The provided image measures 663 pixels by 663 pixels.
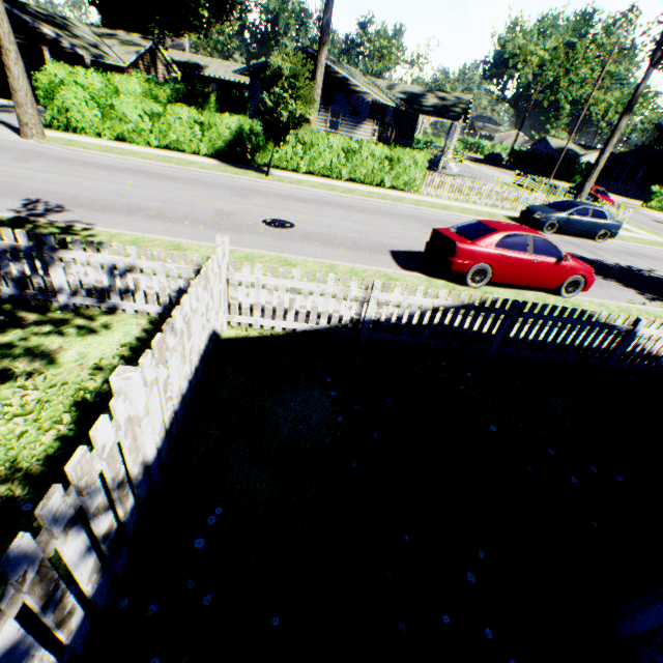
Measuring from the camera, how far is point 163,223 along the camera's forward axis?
955 cm

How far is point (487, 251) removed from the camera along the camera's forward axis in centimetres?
860

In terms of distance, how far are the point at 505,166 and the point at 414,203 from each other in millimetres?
53554

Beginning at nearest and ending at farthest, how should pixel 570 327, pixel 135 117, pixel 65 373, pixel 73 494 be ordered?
pixel 73 494
pixel 65 373
pixel 570 327
pixel 135 117

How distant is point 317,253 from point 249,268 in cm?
463

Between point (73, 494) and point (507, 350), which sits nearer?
point (73, 494)

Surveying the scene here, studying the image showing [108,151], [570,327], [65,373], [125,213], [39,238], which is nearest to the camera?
[65,373]

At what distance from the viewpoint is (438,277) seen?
369 inches

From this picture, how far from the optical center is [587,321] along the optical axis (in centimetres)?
606

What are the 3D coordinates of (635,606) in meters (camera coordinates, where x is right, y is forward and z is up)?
(2.75, 3.00, -2.49)

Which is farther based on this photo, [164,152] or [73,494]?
[164,152]

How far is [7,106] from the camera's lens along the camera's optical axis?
22234 millimetres

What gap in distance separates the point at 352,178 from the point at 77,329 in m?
19.6

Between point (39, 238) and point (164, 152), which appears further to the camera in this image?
point (164, 152)

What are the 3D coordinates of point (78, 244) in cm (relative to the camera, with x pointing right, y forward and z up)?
(-380, 497, 130)

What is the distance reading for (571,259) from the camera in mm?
9148

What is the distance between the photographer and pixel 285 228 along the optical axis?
431 inches

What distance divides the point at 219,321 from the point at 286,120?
1332 centimetres

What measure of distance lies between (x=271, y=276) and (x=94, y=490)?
3.81 metres

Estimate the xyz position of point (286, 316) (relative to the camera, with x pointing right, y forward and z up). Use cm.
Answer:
(-87, 637, 29)

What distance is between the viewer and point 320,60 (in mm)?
20922

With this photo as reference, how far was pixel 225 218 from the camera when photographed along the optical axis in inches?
425

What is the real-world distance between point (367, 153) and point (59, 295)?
17712 mm
